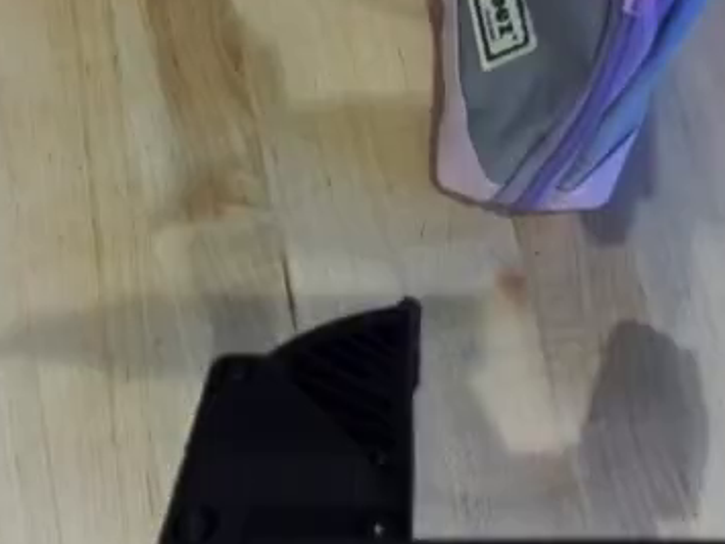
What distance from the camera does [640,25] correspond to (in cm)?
20.8

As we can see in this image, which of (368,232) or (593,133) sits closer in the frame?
(593,133)

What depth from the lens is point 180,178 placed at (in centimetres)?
28.8

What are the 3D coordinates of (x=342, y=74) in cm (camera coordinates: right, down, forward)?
(-0.8, -7.8, 29.8)

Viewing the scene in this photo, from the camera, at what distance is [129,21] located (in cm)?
29.8

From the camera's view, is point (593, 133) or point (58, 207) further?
point (58, 207)

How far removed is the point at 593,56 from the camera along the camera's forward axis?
0.709ft

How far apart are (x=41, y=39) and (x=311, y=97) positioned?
10.3 cm

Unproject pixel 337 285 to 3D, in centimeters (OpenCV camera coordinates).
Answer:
(-0.9, 0.5, 28.3)

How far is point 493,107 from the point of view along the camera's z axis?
0.25 meters

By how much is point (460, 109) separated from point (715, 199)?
11.8 cm

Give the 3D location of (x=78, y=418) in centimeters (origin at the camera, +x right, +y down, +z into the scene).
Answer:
(-10.0, 5.2, 27.2)

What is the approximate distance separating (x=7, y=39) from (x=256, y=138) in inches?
3.92

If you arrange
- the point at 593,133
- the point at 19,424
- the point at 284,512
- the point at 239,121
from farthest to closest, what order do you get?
the point at 239,121, the point at 19,424, the point at 593,133, the point at 284,512

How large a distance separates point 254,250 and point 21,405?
0.10 metres

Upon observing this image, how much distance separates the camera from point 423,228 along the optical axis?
289mm

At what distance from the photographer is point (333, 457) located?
0.397 feet

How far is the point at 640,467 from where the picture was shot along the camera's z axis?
276 mm

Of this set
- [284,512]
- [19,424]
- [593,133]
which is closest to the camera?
[284,512]

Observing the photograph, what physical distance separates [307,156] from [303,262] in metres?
0.04

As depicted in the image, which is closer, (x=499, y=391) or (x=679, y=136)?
(x=499, y=391)

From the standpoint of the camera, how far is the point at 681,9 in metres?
0.21

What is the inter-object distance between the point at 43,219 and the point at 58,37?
0.07 m
